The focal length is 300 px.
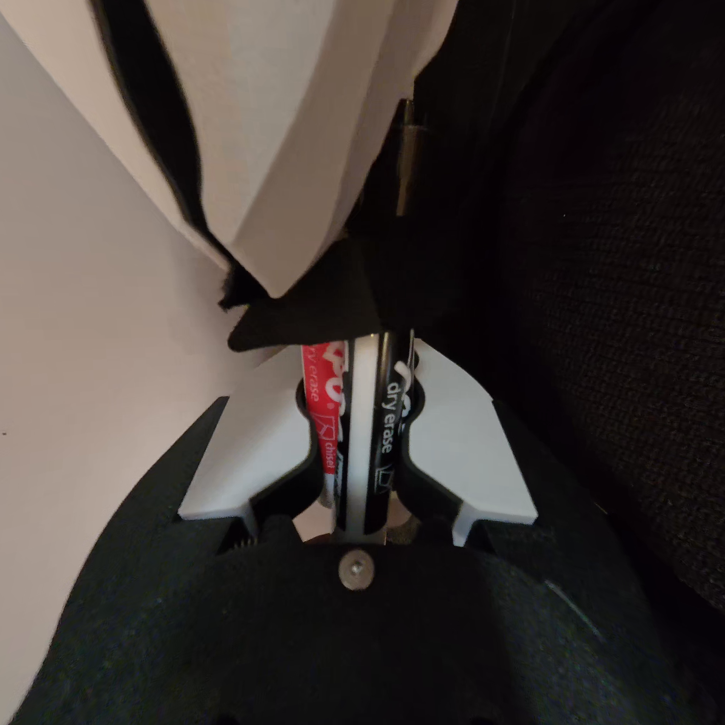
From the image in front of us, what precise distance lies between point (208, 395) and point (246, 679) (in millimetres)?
120

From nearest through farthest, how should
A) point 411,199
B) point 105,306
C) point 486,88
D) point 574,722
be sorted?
point 574,722 < point 411,199 < point 105,306 < point 486,88

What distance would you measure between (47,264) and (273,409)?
0.321 feet

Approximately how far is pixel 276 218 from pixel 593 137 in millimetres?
197

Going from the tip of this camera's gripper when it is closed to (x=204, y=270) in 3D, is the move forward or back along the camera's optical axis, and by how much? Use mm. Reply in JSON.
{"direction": "back", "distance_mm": 22}

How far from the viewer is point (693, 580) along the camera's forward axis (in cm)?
13.9

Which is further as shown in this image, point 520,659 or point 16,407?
point 16,407

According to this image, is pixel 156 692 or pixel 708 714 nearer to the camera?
pixel 156 692

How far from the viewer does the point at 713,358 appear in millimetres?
126

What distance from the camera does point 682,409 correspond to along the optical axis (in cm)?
13.5

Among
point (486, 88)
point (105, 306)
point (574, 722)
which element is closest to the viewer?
point (574, 722)

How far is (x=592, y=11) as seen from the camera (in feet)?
0.591

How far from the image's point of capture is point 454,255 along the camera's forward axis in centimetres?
22.5

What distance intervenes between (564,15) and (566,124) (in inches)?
3.26

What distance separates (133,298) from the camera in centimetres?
11.8

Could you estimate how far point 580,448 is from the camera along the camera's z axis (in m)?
0.170

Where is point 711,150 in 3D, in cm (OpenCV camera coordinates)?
(14.2, -8.6, 12.3)

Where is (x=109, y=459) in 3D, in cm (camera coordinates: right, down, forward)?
(-11.4, 4.4, 13.8)

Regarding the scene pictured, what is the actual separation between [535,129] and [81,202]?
232mm

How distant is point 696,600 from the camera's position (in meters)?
0.152

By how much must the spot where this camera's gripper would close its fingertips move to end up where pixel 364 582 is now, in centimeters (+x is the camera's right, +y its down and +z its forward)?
(0.2, 4.5, -9.5)

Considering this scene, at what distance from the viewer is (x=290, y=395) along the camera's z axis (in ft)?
0.308

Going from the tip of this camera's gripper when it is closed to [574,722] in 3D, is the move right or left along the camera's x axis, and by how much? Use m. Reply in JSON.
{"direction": "right", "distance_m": 0.027}

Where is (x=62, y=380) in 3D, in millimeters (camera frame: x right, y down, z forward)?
(-118, 7, 120)

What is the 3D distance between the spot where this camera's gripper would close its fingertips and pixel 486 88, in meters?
0.189

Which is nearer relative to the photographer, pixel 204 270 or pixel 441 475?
pixel 441 475

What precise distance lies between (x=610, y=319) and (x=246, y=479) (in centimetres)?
17.6
